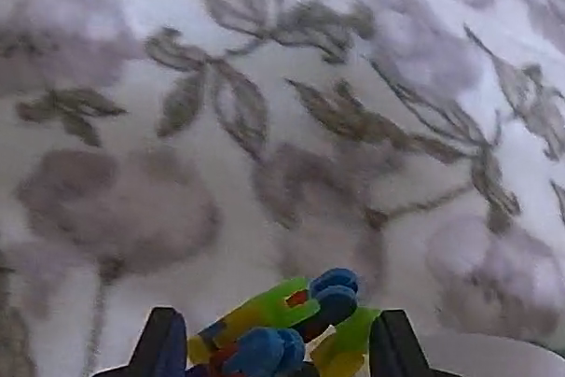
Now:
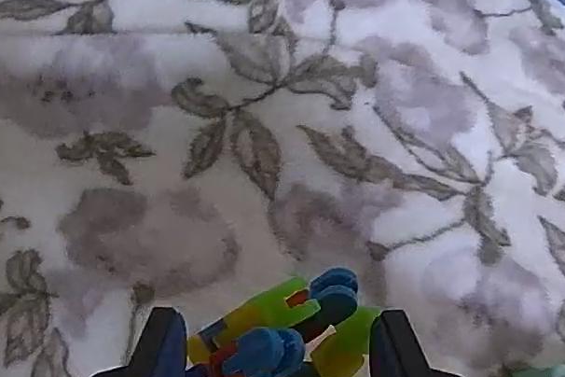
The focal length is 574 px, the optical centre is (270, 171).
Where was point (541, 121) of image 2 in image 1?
[550, 80]
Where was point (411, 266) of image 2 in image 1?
[414, 236]
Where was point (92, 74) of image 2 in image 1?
[57, 25]
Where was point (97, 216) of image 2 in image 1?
[61, 181]
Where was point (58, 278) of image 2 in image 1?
[17, 252]
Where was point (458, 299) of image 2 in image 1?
[465, 272]
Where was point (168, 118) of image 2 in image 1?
[141, 72]
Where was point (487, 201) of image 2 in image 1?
[495, 165]
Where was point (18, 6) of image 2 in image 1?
out of view
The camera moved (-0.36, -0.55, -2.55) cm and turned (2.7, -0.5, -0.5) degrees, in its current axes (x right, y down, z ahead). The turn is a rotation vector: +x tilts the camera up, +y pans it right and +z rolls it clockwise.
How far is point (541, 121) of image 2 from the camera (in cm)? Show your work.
Same point in image 1: (550, 80)
Lens distortion: too large to triangulate
Depth by eye ≈ 31.3 cm
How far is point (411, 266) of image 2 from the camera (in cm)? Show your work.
Same point in image 1: (414, 236)
Lens distortion: small
Without the rotation = (414, 236) rotated by (-2.7, 0.5, 0.5) degrees = (420, 265)
Disparity in x = 420 − 411 = 9 px, too small to triangulate
Depth by eye ≈ 24.5 cm
